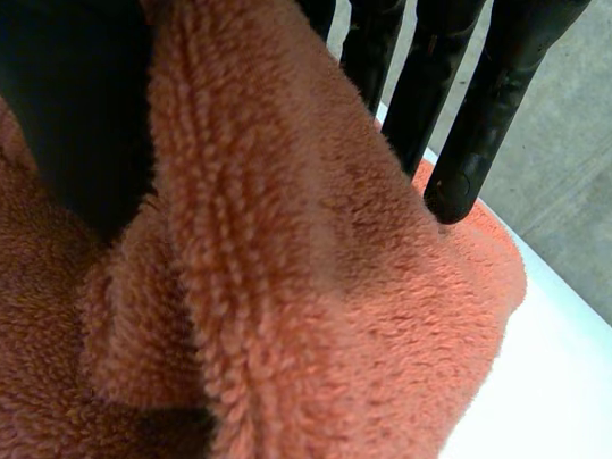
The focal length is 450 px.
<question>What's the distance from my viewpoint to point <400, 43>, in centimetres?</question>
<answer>Estimated at 69.8 centimetres.</answer>
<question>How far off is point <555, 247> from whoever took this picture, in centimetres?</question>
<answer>Approximately 56.9 centimetres.</answer>
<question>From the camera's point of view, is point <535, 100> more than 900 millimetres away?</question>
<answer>Nope</answer>
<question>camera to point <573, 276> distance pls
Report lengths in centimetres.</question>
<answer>The depth is 55.6 centimetres.</answer>
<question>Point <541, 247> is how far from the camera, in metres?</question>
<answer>It's about 0.579 metres away.</answer>
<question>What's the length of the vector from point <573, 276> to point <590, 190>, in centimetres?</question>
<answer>approx 10.9 centimetres</answer>
